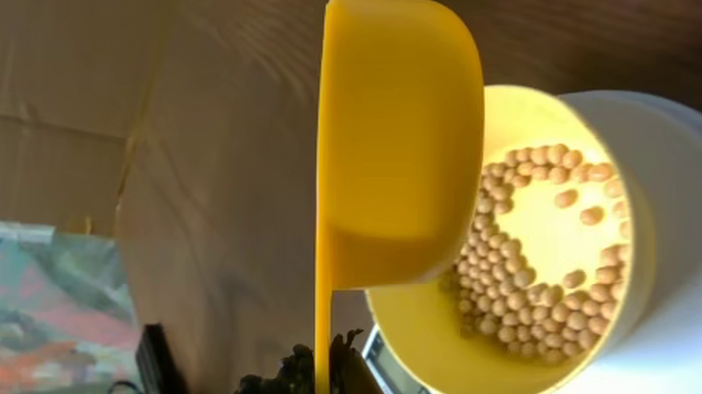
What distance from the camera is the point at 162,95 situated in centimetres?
80.1

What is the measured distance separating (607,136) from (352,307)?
21.6 cm

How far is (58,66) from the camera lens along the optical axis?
0.786 meters

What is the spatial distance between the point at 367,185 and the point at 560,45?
21.7 cm

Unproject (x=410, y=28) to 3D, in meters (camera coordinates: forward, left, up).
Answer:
(0.099, -0.011, 0.033)

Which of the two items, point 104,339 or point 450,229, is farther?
point 104,339

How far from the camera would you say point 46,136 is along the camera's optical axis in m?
0.822

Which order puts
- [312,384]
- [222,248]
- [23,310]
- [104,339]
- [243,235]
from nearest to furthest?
[312,384], [243,235], [222,248], [23,310], [104,339]

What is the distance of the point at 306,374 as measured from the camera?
0.287 ft

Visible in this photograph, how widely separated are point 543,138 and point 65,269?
1.007m

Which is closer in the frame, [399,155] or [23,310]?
[399,155]

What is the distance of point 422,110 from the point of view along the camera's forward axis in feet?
0.312

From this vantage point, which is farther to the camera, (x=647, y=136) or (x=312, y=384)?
(x=647, y=136)

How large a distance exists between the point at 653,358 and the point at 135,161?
0.866 m

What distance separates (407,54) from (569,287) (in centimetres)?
14.2

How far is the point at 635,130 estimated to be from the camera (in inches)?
7.62

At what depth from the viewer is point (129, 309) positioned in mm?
1074

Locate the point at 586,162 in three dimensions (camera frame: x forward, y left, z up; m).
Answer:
(0.203, -0.092, 0.013)

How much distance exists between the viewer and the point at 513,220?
22.4cm

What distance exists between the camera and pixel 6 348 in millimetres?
962

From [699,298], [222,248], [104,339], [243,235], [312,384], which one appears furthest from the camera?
[104,339]

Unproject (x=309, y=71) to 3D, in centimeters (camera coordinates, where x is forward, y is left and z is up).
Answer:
(45.2, 3.8, 11.4)

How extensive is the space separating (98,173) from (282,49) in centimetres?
57.6
